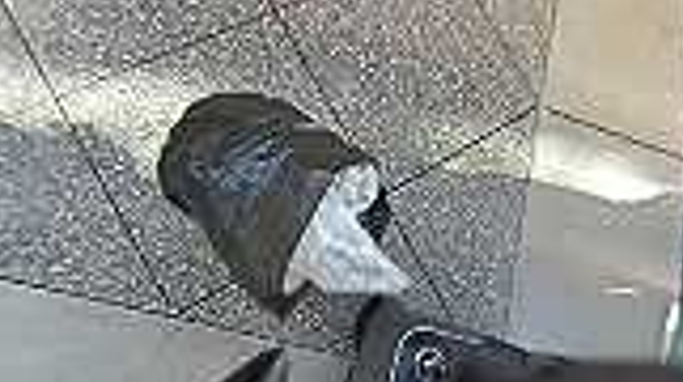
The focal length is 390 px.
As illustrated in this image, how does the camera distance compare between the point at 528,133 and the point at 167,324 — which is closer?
the point at 167,324

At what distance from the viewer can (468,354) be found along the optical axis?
655 millimetres

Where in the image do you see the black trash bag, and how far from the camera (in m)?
(239, 176), 0.566 m

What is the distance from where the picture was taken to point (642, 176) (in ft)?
4.03

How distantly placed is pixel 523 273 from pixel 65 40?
1276mm

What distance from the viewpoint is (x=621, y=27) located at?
4.413 ft

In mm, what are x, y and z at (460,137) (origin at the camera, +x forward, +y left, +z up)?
(1084, -335, 150)

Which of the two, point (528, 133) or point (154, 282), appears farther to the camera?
point (528, 133)

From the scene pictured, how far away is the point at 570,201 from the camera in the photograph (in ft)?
3.75

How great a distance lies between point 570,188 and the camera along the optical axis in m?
1.15

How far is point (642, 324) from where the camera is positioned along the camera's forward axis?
1.11 meters

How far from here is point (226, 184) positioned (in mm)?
571

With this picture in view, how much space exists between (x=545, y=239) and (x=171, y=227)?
3.235 feet

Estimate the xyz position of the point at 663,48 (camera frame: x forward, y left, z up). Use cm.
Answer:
(137.3, -115.8, 51.1)

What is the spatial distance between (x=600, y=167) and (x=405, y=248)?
71.3cm

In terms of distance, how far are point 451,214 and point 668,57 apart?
1083 mm

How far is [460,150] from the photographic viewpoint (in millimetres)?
1082
